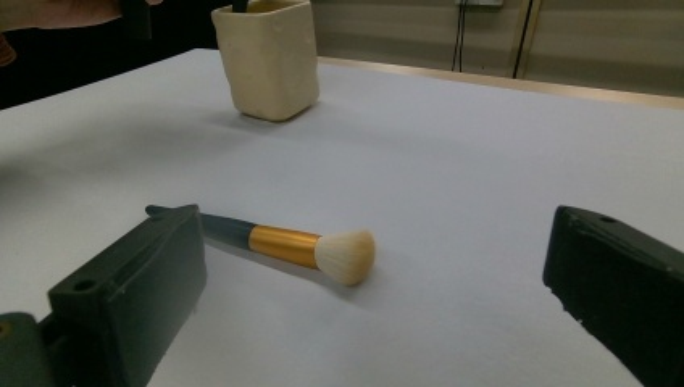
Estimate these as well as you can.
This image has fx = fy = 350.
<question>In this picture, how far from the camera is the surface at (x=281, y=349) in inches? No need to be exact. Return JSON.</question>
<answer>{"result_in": 7}</answer>
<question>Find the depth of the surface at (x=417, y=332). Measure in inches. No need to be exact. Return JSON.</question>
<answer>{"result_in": 7}</answer>
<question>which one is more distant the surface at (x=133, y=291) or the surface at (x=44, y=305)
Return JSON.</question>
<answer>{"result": "surface at (x=44, y=305)"}</answer>
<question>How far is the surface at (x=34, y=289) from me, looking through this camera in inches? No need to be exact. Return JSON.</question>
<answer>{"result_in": 8}</answer>
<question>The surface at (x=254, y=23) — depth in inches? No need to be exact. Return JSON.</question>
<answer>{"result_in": 12}</answer>
